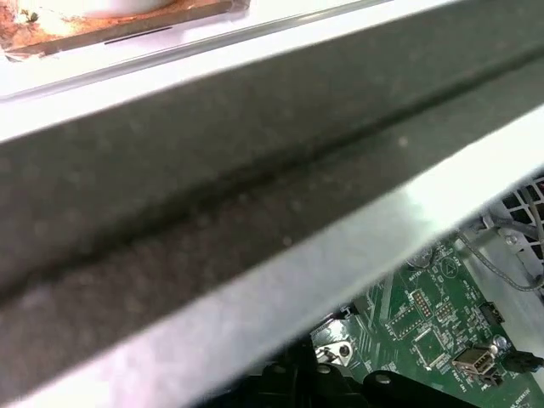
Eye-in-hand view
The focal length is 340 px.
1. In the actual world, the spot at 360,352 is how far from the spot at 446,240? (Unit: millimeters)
89
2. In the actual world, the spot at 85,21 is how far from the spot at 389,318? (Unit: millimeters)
244
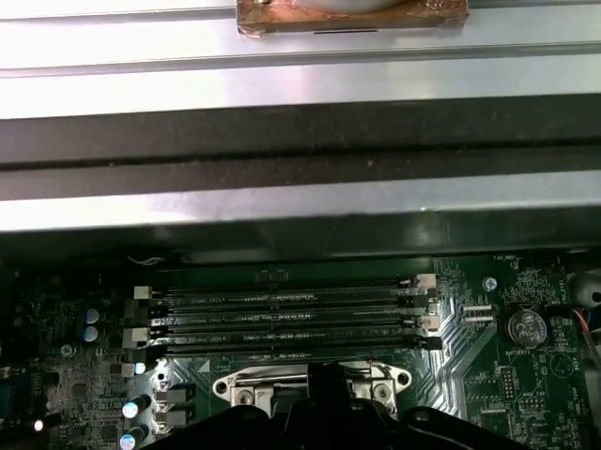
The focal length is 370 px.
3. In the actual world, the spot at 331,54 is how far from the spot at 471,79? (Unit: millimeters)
94
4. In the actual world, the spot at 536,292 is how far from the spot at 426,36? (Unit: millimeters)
176
